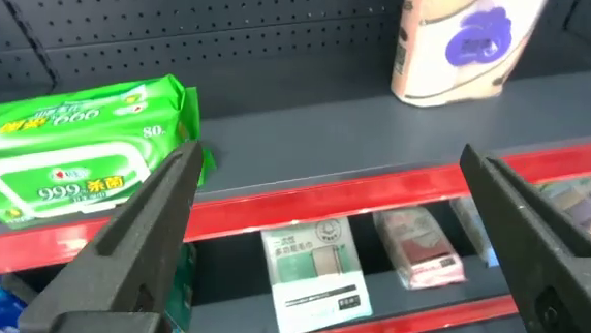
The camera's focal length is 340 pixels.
farther of the spot at (10,63) and the spot at (343,158): spot at (10,63)
measured depth of the spot at (531,116) (centimetres): 38.7
the spot at (502,2) z-depth (centimetres): 34.4
depth reading for the spot at (97,220) (centimetres): 33.1
